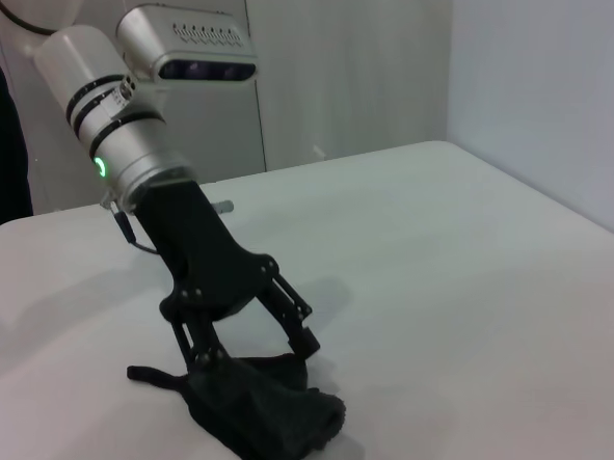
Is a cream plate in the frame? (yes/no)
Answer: no
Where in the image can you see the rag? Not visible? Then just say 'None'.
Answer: [264, 417]
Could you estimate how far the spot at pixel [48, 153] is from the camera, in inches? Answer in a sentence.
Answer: It's 74 in away.
